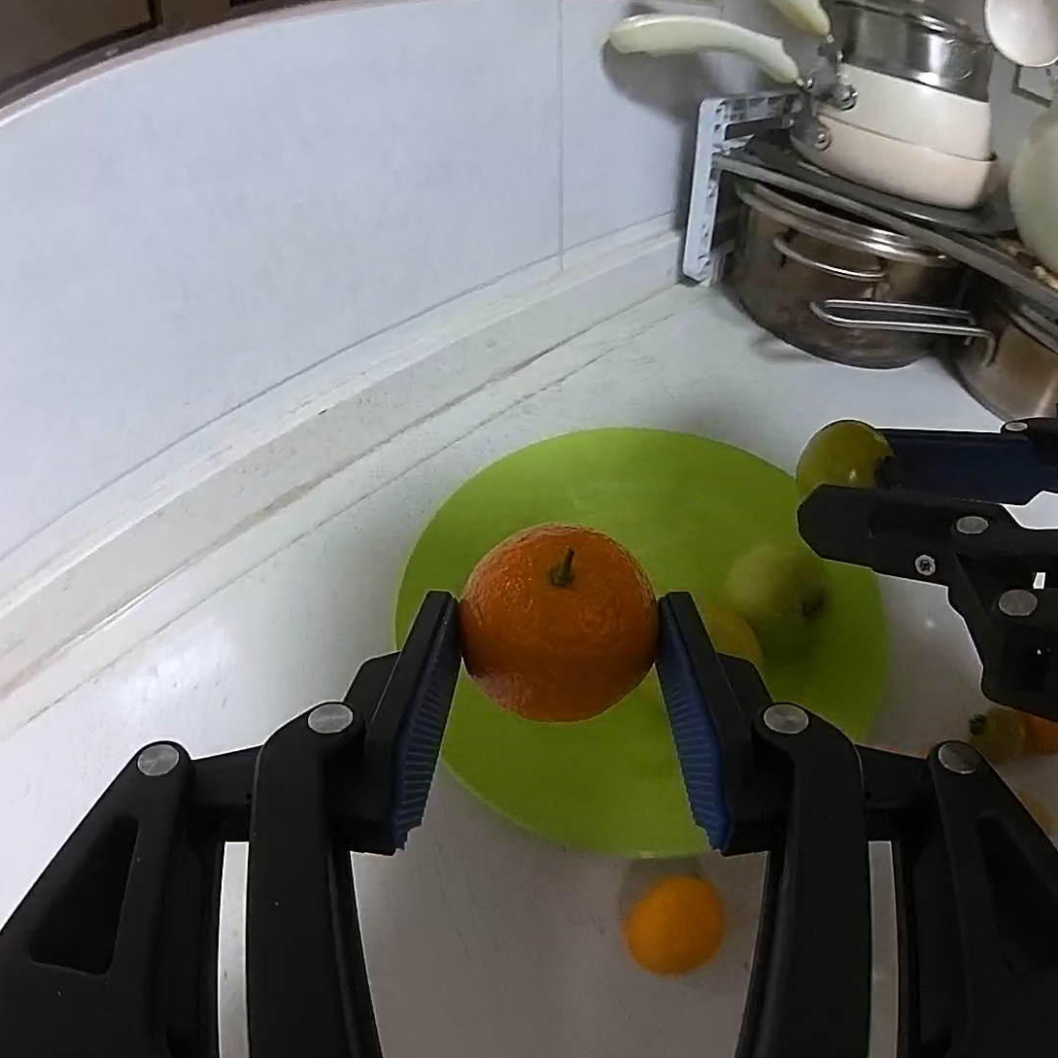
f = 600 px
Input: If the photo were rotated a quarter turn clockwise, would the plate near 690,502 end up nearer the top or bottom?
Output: bottom
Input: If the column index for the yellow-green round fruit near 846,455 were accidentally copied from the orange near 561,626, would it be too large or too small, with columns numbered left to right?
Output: too small
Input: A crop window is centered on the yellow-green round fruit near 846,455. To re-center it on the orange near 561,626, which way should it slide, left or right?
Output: left
